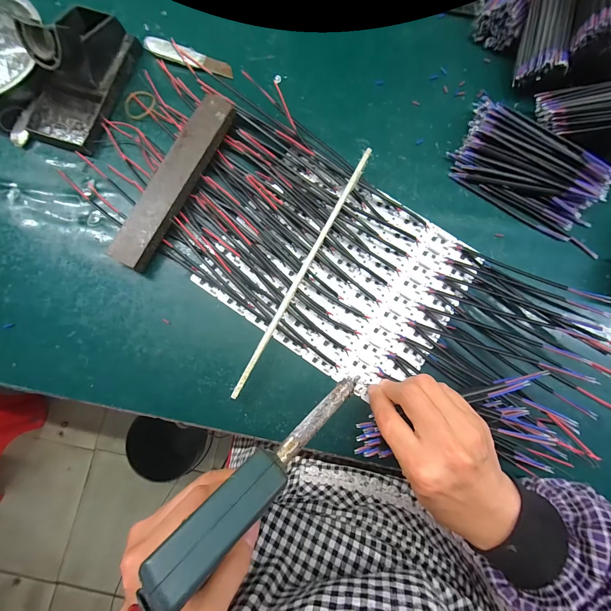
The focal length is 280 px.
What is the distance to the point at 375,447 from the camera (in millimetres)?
222

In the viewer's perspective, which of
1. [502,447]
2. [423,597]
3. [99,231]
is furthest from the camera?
[99,231]

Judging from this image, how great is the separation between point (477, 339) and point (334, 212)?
194mm

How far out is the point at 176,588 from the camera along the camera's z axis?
0.13 m

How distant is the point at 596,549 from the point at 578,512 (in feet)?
0.08

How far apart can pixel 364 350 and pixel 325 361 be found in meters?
0.04

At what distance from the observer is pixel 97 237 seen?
0.969ft

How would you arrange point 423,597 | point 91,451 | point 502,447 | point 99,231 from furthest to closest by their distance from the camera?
point 91,451 → point 99,231 → point 502,447 → point 423,597

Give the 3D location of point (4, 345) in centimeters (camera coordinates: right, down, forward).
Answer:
(-30.0, 4.0, 27.9)

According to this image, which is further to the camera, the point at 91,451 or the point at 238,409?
the point at 91,451

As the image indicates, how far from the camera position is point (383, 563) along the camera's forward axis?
0.24m

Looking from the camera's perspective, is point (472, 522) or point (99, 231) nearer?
point (472, 522)

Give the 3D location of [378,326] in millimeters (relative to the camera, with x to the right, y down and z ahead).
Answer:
(75, 22, 286)

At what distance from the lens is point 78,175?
0.31m

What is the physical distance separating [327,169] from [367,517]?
14.04 inches

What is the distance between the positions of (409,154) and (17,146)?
17.29 inches

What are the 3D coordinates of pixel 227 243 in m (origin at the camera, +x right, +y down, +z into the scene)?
(-0.081, -0.065, 0.291)

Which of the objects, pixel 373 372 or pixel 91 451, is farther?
pixel 91 451

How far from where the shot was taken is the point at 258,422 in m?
0.27

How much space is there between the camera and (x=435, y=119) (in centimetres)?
32.5

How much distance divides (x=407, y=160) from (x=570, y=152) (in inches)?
6.36

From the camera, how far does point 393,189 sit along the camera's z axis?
31.4 centimetres

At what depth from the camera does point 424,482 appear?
18.3 cm
